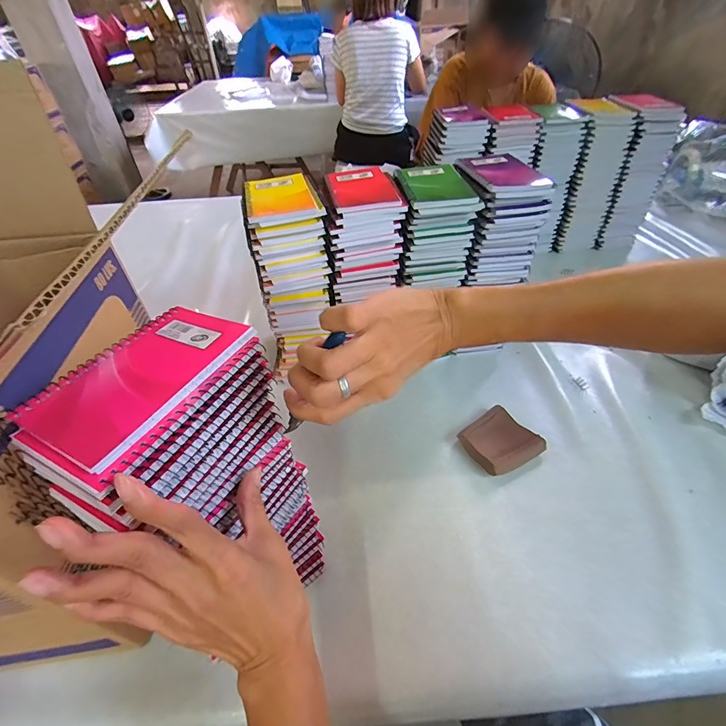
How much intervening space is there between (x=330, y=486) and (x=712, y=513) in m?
0.464

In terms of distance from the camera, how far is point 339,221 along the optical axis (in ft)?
1.526

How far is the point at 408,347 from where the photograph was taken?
0.260 meters

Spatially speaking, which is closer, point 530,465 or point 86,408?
point 86,408

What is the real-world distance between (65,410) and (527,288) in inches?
12.37

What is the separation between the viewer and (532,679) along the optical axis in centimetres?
34.8

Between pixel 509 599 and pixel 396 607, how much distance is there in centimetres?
11.8

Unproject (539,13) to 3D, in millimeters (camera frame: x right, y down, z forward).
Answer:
(478, -945, 1028)

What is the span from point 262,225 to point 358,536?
384mm

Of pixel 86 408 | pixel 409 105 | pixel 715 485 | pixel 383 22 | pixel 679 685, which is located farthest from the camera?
pixel 409 105

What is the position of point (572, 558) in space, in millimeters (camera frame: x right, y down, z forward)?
(233, 218, 423)

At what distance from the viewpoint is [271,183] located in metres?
0.528

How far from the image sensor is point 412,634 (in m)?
0.375

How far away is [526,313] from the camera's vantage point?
28.1 cm

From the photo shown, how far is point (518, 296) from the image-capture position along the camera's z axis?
279mm

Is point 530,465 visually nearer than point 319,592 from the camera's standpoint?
No

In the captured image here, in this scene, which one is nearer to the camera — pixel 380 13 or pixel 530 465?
pixel 530 465

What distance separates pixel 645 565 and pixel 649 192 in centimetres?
81.3

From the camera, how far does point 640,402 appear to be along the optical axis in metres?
0.579

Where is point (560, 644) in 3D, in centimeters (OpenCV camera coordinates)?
(18.9, 27.0, 36.4)

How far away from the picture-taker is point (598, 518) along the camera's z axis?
1.490ft

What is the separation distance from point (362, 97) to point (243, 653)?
93.06 inches

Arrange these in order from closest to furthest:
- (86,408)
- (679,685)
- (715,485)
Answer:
1. (86,408)
2. (679,685)
3. (715,485)
